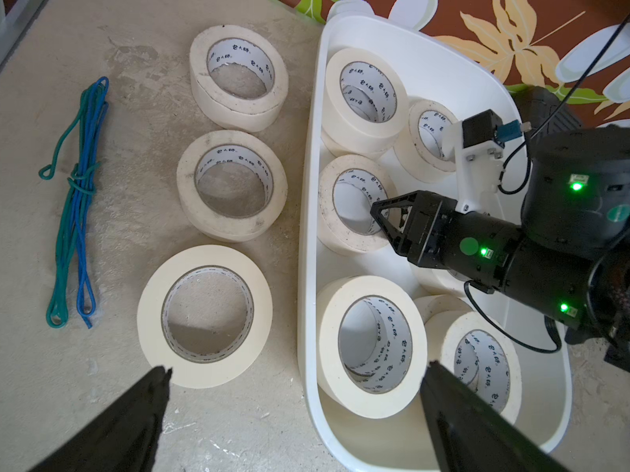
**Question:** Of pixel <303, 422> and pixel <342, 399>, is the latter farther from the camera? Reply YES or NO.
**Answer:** NO

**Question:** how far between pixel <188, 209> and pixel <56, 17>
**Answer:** About 26.1 cm.

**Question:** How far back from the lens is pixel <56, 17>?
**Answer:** Roughly 27.3 cm from the viewpoint.

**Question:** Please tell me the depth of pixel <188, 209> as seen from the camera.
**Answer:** It's about 24.9 cm away.

